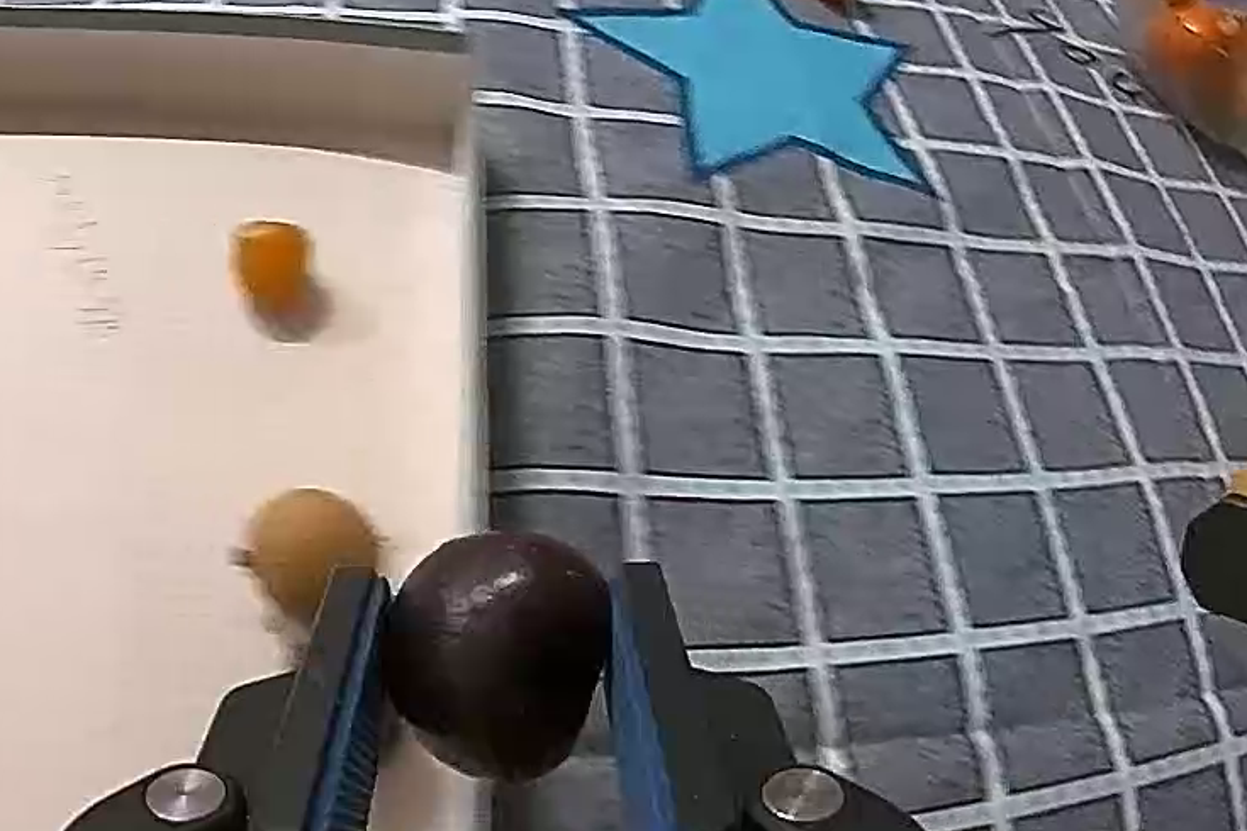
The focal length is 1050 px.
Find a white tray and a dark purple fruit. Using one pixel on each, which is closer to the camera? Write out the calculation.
White tray: at (11, 326), depth ≈ 23.6 cm
Dark purple fruit: at (501, 624), depth ≈ 10.8 cm
Comparison: 10.8 < 23.6
Closer: dark purple fruit
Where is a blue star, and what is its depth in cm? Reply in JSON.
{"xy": [764, 82], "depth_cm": 33.9}
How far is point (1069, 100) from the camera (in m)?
0.36
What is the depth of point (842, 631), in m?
0.22
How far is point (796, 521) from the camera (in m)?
0.24
